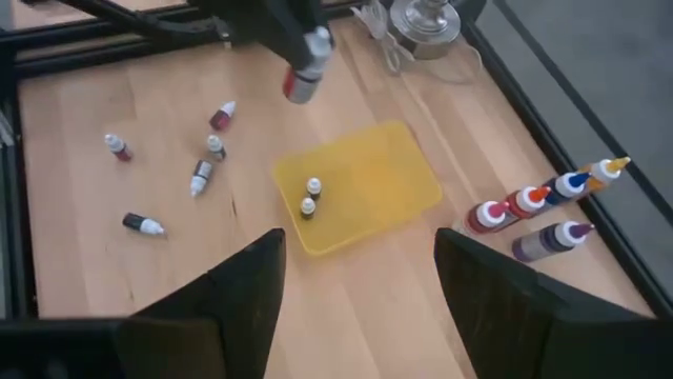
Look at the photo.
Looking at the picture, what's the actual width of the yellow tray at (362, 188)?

About 15.2 cm across.

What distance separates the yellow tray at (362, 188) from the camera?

I'd estimate 48.3 cm.

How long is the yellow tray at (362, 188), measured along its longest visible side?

I'd put the yellow tray at (362, 188) at 21.8 cm.

